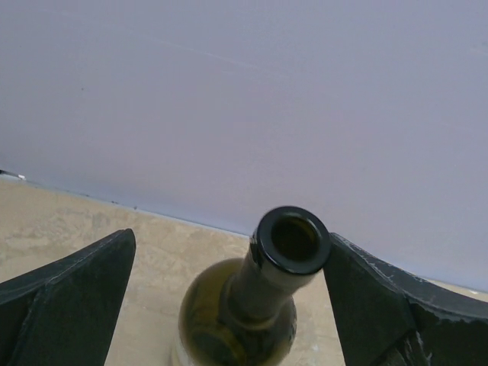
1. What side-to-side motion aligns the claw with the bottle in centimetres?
0.5 centimetres to the right
